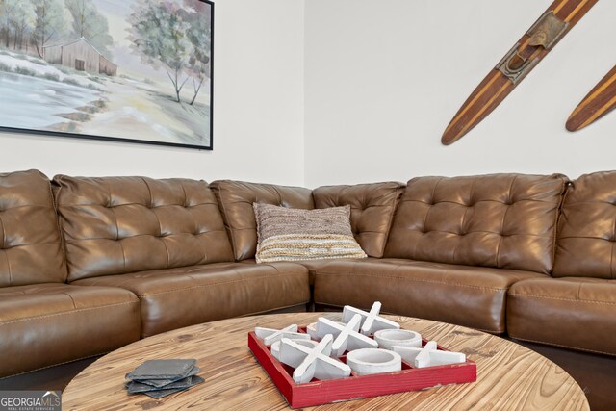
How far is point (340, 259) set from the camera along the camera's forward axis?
248cm

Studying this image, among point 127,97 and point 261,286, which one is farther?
point 127,97

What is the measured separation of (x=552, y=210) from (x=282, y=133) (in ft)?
6.55

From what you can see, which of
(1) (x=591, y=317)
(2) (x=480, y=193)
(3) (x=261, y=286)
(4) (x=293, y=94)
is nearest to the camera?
(1) (x=591, y=317)

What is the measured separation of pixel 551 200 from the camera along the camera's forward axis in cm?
223

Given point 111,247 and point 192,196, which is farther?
point 192,196

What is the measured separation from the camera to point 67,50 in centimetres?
238

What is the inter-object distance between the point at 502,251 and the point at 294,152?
189 centimetres

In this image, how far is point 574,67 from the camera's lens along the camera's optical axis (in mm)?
2477

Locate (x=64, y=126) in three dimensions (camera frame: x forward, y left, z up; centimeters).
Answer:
(237, 123, 40)

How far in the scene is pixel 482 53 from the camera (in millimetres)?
2814

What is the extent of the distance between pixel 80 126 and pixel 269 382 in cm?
204

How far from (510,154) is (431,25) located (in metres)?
1.01

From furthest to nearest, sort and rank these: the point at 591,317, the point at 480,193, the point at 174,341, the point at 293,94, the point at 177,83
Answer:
the point at 293,94 → the point at 177,83 → the point at 480,193 → the point at 591,317 → the point at 174,341

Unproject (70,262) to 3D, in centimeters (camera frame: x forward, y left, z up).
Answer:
(204, 103, -25)

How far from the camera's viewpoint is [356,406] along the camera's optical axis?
0.79 meters

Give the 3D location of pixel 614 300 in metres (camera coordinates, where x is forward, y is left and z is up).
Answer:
(1.50, -0.98, -0.30)

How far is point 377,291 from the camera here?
2033 millimetres

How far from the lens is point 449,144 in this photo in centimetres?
293

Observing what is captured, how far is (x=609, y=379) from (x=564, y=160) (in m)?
1.35

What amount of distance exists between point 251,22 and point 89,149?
1.52m

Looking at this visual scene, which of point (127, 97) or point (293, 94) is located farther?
point (293, 94)

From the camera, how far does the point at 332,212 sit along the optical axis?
9.13 ft
